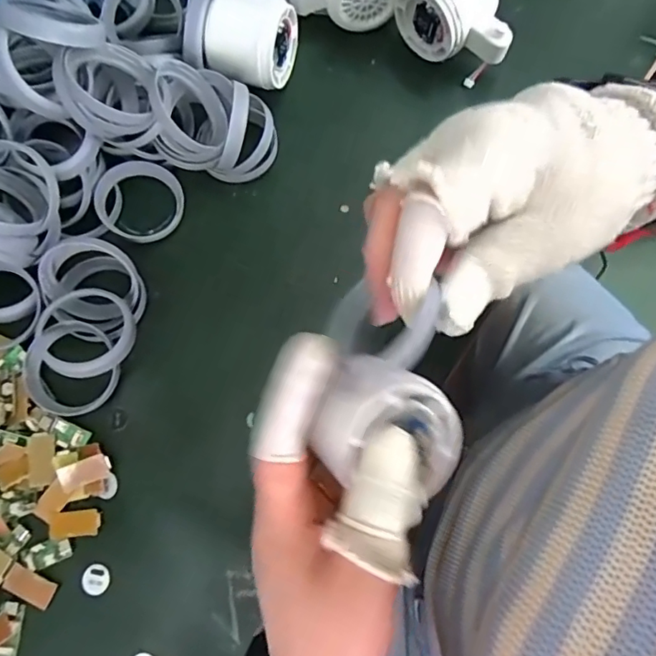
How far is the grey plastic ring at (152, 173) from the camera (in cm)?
37.3
